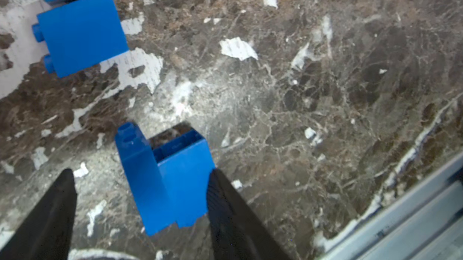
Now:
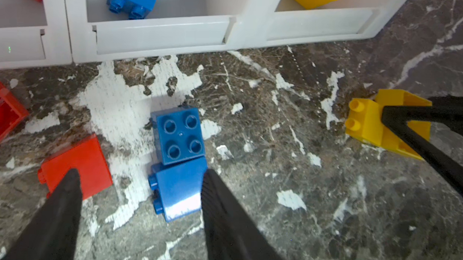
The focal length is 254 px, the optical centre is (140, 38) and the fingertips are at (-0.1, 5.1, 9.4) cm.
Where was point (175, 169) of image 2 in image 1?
[65, 9]
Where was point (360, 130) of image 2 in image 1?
out of view
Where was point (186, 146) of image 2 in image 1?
out of view
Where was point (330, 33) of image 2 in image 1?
out of view
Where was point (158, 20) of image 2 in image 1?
out of view
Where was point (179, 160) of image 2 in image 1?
out of view
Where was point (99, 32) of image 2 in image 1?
out of view
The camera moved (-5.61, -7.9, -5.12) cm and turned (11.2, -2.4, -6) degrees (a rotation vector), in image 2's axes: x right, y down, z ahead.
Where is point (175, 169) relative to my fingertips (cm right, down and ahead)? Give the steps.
Same point in image 1: (65, 9)
Lens distortion: small, but non-square pixels can throw off triangulation
Depth ≈ 17.9 cm
Right of the camera ≈ 2.5 cm
Down from the camera ≈ 8.6 cm
From the fingertips = (right, down, depth) - fingertips = (2.5, 8.6, 17.9) - (-0.1, 5.1, 9.4) = (2.6, 3.5, 8.5) cm
Is that point where the fingertips would close? no
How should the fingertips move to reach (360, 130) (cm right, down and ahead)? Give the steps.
Same point in image 1: out of view, so can't triangulate
Depth ≈ 21.3 cm
Right of the camera ≈ 18.6 cm
Down from the camera ≈ 7.2 cm
From the fingertips = (right, down, depth) - fingertips = (18.6, 7.2, 21.3) - (-0.1, 5.1, 9.4) = (18.7, 2.1, 11.9) cm
Is that point where the fingertips would close? no
